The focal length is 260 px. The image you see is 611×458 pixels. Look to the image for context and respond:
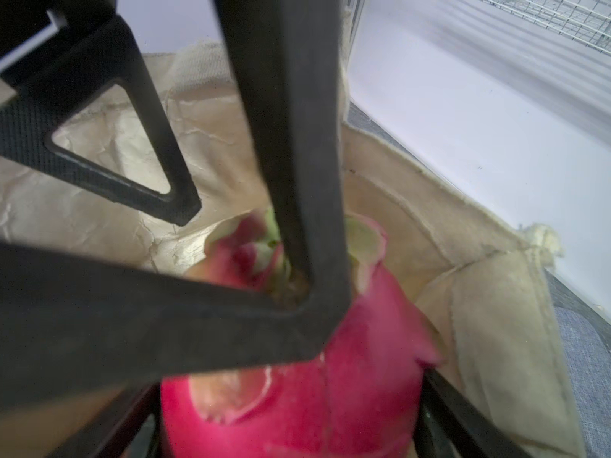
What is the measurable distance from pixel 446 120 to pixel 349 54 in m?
0.288

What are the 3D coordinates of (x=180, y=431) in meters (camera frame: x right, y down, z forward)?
(-0.030, 0.046, 0.062)

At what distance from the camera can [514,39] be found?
1.320ft

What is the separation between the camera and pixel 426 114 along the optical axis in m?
0.545

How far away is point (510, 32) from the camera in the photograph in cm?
40.2

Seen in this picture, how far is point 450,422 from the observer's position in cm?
7.5

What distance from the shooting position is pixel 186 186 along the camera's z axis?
0.125m

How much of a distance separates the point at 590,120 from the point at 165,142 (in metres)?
0.536

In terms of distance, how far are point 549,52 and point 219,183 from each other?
491 mm

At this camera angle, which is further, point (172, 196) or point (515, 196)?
point (515, 196)

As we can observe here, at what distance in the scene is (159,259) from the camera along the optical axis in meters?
0.244

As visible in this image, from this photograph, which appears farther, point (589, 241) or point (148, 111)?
point (589, 241)

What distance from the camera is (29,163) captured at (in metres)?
0.087

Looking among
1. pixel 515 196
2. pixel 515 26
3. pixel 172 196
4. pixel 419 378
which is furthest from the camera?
pixel 515 196

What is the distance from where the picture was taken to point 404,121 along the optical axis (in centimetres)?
58.7

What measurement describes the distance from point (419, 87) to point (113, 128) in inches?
22.13

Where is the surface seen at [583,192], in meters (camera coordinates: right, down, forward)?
(0.411, -0.051, 0.411)
